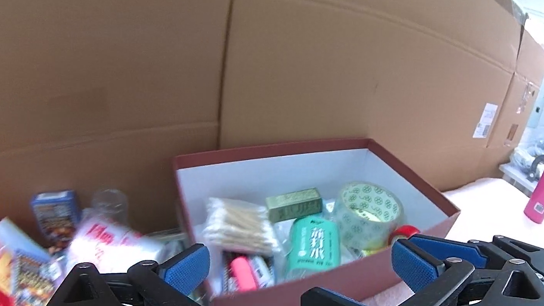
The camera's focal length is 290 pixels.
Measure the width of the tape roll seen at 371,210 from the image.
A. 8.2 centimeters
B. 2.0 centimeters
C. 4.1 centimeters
A
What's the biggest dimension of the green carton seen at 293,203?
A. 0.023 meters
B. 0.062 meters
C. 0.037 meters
B
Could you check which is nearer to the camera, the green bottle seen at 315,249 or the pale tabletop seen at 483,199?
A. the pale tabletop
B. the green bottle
B
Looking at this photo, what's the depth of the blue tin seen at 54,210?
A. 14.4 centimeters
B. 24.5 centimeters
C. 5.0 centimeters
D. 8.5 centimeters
B
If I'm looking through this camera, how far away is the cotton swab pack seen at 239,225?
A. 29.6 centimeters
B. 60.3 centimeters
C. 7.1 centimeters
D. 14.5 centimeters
A
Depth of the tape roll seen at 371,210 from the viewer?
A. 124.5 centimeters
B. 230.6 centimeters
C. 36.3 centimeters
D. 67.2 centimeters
C
